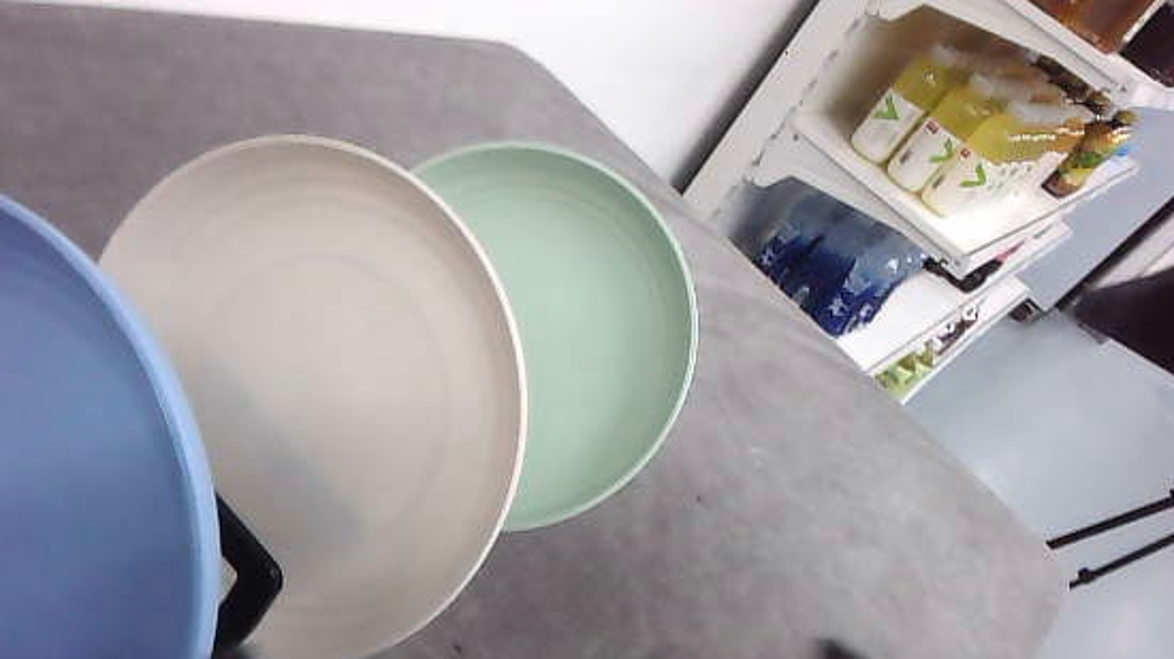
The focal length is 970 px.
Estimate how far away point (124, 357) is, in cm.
24.8
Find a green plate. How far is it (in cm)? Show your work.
Position in the image: (590, 265)
Edges: (533, 144), (619, 487)
Apparent span = sqrt((619 - 533)**2 + (487 - 144)**2) = 354 px
True span ~ 18.2 cm
Distance from the camera = focal length * true span / apparent span = 970 * 18.2 / 354 = 49.9 cm
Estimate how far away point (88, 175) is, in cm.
56.0
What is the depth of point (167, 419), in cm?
23.2
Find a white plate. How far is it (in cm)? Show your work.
Position in the image: (329, 314)
Edges: (250, 142), (432, 617)
Apparent span = sqrt((432 - 250)**2 + (617 - 142)**2) = 509 px
True span ~ 19.4 cm
Distance from the camera = focal length * true span / apparent span = 970 * 19.4 / 509 = 37.0 cm
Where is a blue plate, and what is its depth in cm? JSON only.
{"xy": [26, 536], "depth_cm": 27.6}
